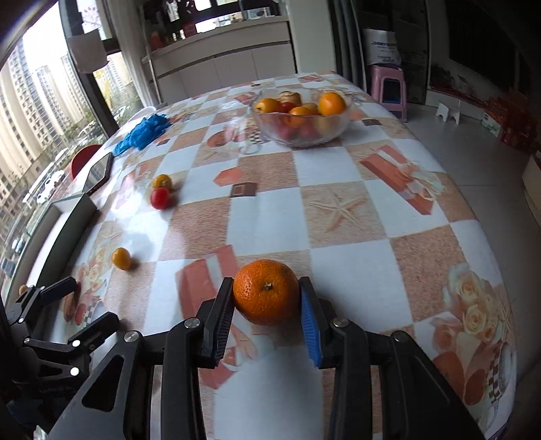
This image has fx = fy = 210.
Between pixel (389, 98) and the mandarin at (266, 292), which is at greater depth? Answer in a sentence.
Between the mandarin at (266, 292) and pixel (389, 98), the one that lies farther from the camera is pixel (389, 98).
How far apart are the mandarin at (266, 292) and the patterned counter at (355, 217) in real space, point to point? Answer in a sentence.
The straight-line distance between the mandarin at (266, 292) and the patterned counter at (355, 217) is 100 mm.
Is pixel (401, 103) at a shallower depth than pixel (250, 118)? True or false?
false
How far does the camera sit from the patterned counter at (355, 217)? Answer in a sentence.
From where the picture was taken, the patterned counter at (355, 217) is about 155 mm away.
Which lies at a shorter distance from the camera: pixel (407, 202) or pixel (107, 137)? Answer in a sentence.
Looking at pixel (407, 202) and pixel (107, 137), what sits nearer the lens is pixel (407, 202).
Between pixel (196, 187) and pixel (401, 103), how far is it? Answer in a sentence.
The vector from pixel (401, 103) to pixel (196, 187) has a length of 1780 mm.
